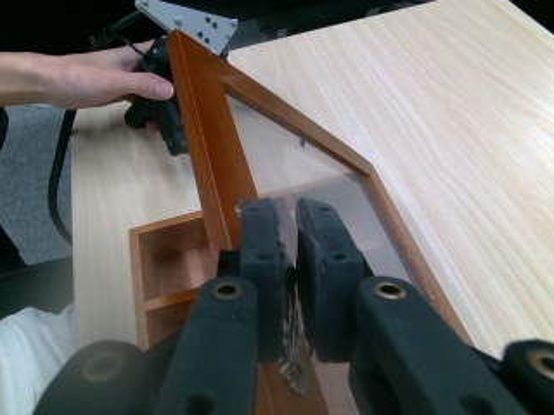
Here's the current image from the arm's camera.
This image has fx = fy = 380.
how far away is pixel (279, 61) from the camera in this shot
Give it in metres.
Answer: around 0.479 metres
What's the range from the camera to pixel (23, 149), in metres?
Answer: around 1.268 metres
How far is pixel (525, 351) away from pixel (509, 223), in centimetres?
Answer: around 33.4 centimetres
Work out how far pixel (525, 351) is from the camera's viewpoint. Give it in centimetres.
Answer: around 6.0 centimetres
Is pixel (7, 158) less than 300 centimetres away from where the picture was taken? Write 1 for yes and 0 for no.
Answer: 1
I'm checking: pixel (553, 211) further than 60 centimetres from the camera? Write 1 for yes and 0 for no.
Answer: 0
